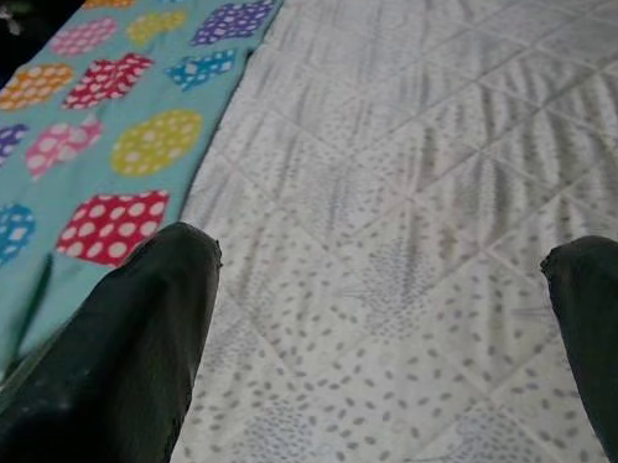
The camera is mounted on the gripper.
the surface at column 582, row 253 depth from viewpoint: 0.090m.
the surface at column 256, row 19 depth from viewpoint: 0.876m.
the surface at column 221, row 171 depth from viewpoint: 0.623m.
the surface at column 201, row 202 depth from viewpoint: 0.593m.
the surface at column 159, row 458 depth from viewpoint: 0.076m.
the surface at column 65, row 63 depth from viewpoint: 0.934m.
